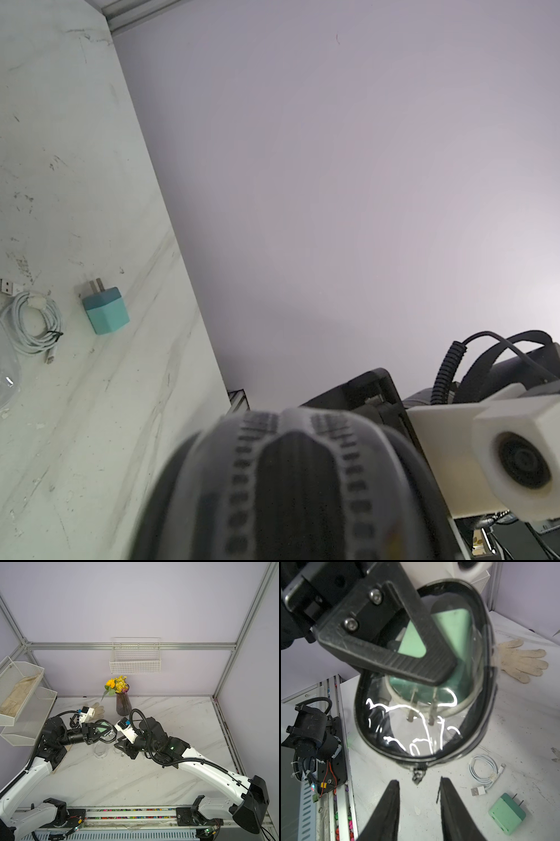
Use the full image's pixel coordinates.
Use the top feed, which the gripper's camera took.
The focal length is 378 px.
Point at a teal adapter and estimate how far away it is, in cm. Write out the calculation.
Pixel: (106, 311)
Opposite edges: (94, 281), (114, 330)
Size in pixels = sqrt((114 - 94)**2 + (330 - 281)**2) = 53 px
True size ~ 7.0 cm
Distance = focal length * true size / size in pixels = 378 * 7.0 / 53 = 49.9 cm
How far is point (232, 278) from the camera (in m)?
0.801
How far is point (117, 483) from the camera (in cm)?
44.3
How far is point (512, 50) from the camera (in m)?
0.644
